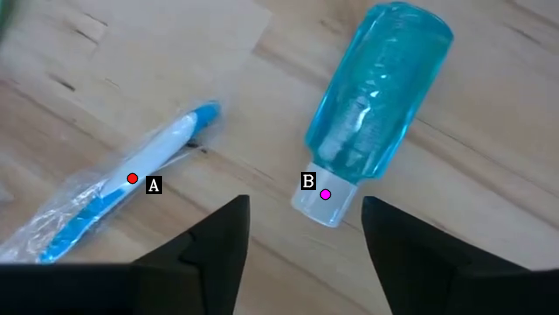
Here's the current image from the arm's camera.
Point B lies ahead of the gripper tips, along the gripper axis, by 0.5 cm.
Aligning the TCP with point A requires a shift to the left.
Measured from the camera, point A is 13.5 cm away.
